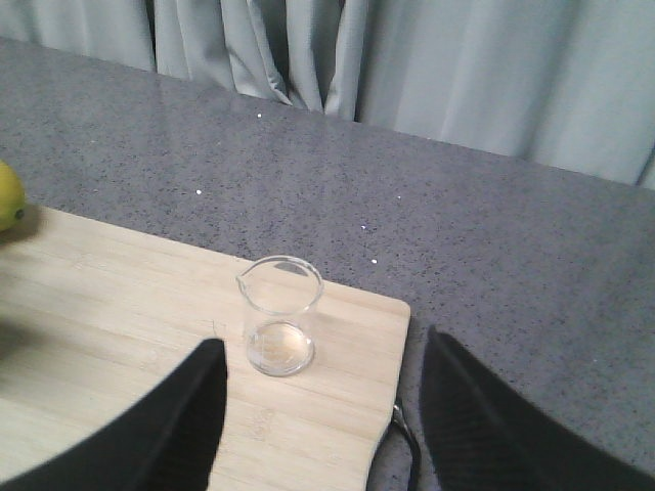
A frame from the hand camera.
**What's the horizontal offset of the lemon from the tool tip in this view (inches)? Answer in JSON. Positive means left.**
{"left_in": 8.9}

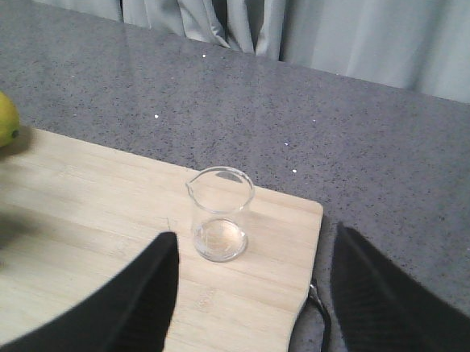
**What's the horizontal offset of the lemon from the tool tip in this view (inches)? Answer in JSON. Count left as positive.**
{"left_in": 8.9}

